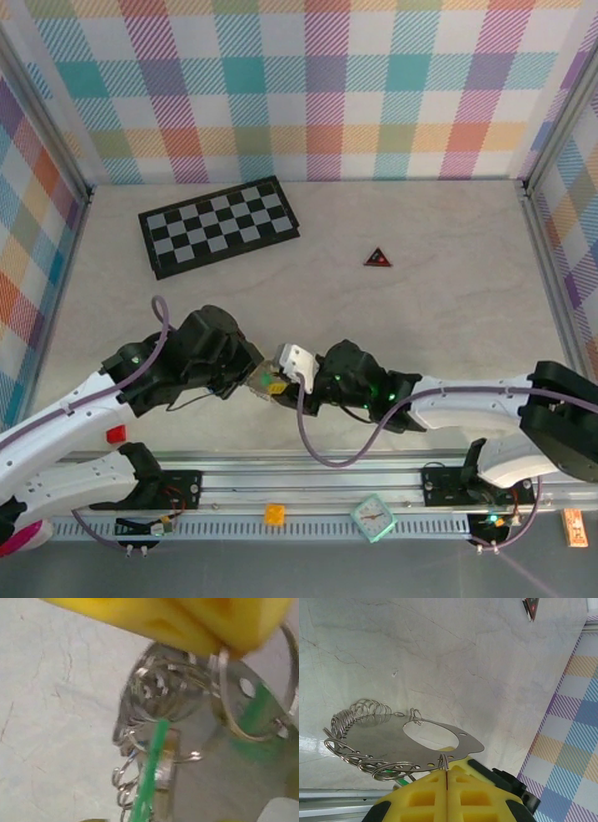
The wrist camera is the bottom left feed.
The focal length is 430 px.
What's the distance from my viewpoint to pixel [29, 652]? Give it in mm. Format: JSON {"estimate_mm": 303}
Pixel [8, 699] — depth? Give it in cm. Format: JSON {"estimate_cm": 27.8}
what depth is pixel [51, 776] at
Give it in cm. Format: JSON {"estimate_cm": 24.5}
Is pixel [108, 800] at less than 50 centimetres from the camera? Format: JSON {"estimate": true}
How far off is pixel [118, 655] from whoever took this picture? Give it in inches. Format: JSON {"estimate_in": 11.9}
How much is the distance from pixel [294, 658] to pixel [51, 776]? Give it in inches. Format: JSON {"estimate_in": 7.1}
